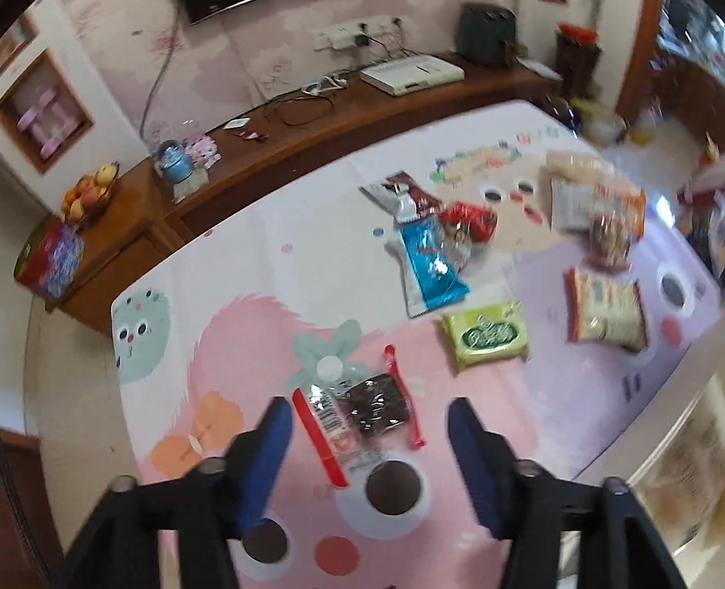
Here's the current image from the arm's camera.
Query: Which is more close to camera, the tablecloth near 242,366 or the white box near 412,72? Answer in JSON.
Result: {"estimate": "tablecloth"}
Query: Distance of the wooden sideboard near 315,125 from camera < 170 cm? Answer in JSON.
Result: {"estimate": true}
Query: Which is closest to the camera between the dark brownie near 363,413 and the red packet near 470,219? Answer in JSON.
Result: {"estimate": "dark brownie"}
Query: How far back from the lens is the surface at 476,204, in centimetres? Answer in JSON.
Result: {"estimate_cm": 30.2}
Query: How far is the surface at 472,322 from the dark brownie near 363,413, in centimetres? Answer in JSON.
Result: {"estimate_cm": 10.4}
